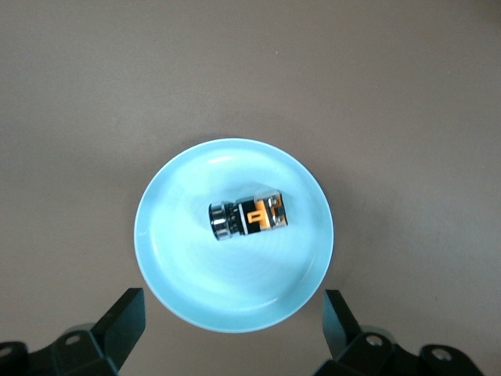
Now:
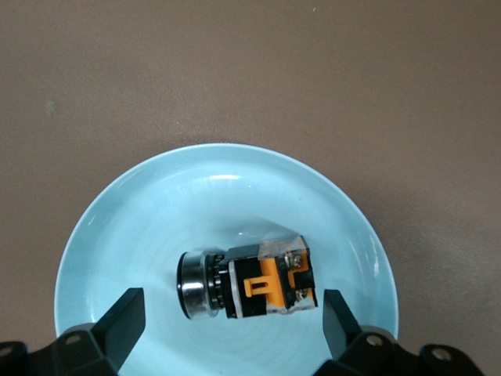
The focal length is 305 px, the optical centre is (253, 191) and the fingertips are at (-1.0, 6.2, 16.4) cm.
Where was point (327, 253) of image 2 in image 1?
[292, 198]
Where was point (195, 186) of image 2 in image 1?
[212, 165]
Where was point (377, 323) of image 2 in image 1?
[322, 235]
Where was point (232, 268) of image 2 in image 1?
[240, 207]
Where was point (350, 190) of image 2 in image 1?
[304, 161]
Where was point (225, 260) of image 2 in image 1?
[235, 204]
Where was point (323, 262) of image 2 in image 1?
[290, 204]
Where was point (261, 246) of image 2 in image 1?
[254, 196]
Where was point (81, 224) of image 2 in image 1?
[146, 192]
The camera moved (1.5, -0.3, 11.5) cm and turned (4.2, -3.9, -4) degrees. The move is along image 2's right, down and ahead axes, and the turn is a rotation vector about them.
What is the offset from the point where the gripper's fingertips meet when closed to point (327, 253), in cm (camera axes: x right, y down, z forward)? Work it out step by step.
Match in image 1: (292, 198)
Lens distortion: small
Corrected for the turn = (292, 198) rotated by (-4.2, 3.9, 4) degrees = (312, 224)
Disparity in y = 224 - 253 = -29 px
Pixels from centre = 224 - 191 = 33 px
Depth = (focal length * move down - pixels from centre * move ahead) / disparity = (305 * (-0.3) - 33 * 11.5) / (-29) = (-91.5 - 379.5) / (-29) = -471 / (-29) = 16.2 cm
Right of the camera = (x - centre x) * depth / focal length = (327 - 253) * 16.2 / 305 = 3.9 cm
Down from the camera = (y - centre y) * depth / focal length = (253 - 191) * 16.2 / 305 = 3.3 cm
From the fingertips = (right, down, depth) - fingertips = (3.9, 3.3, 16.2) - (-1.0, 6.2, 16.4) = (4.9, -2.9, -0.2) cm
Between the fingers? no
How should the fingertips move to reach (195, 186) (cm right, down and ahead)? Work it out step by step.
Match in image 1: (212, 165)
Lens distortion: small
Corrected for the turn = (212, 165) rotated by (-4.2, 3.9, 4) degrees = (234, 185)
Disparity in x = 234 - 195 = 39 px
Pixels from centre = 234 - 253 = -19 px
Depth = (focal length * move right - pixels from centre * move ahead) / disparity = (305 * 1.5 - (-19) * 11.5) / 39 = (457.5 - (-218.5)) / 39 = 676 / 39 = 17.3 cm
Right of the camera = (x - centre x) * depth / focal length = (195 - 253) * 17.3 / 305 = -3.3 cm
Down from the camera = (y - centre y) * depth / focal length = (186 - 191) * 17.3 / 305 = -0.3 cm
From the fingertips = (right, down, depth) - fingertips = (-3.3, -0.3, 17.3) - (-1.0, 6.2, 16.4) = (-2.3, -6.5, 0.9) cm
Between the fingers? no
